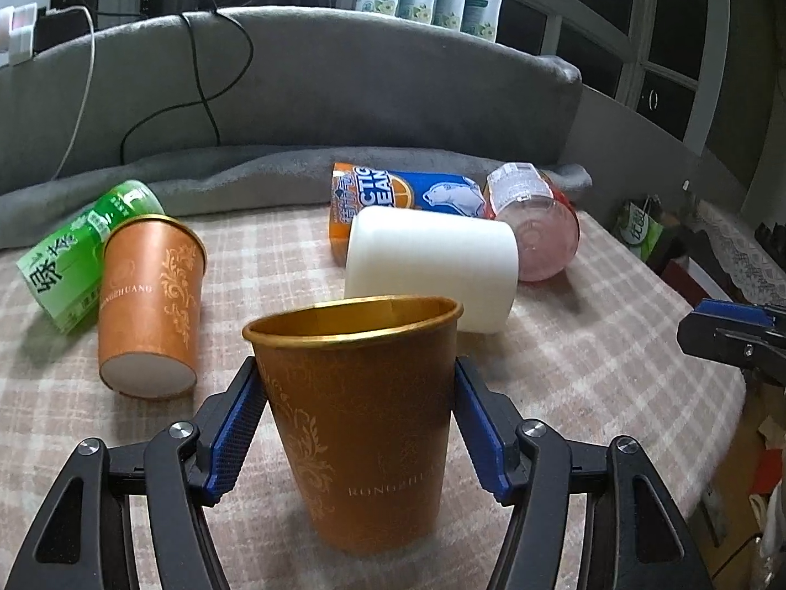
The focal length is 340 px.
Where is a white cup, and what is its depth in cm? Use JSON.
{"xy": [415, 252], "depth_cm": 18.0}
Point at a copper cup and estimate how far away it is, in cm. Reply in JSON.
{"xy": [357, 376], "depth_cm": 8.0}
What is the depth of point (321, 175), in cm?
31.9
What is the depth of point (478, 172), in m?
0.357
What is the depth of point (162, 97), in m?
0.258
